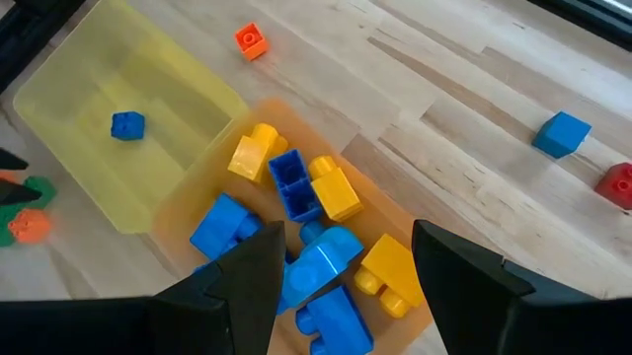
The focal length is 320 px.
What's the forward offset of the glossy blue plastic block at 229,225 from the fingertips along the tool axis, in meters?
0.204 m.
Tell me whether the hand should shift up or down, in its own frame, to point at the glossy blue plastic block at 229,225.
Down.
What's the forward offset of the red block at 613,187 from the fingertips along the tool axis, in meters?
0.178 m.
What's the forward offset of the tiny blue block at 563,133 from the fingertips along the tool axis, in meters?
0.198 m.
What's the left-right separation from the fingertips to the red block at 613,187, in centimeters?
Right by 25.9 cm.
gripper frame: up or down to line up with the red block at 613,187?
Down.
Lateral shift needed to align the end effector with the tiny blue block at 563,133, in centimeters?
Right by 21.4 cm.
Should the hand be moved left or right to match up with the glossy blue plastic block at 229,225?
Left.
